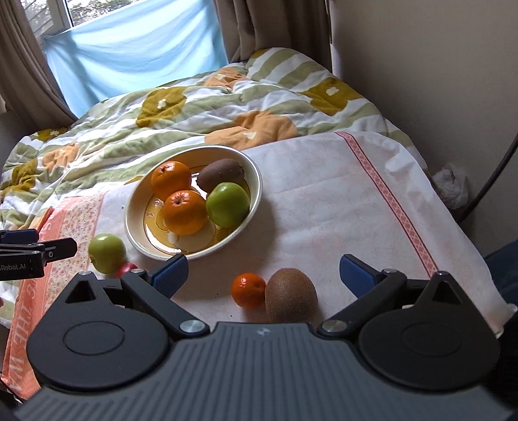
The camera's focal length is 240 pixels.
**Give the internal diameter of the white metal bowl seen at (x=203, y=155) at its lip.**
0.19 m.

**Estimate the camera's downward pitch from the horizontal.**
52 degrees.

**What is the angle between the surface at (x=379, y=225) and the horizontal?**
0 degrees.

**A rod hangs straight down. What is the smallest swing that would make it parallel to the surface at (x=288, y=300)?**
81 degrees.

